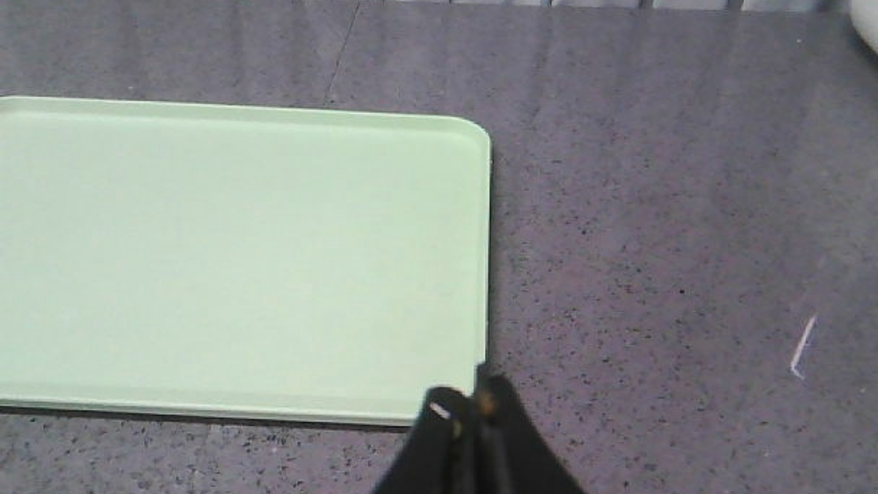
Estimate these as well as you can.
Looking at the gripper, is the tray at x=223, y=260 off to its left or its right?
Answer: left
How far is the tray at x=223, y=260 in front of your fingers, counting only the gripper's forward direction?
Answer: 271 millimetres
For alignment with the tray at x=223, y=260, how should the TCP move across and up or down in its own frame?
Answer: left: 136 millimetres and down: 78 millimetres
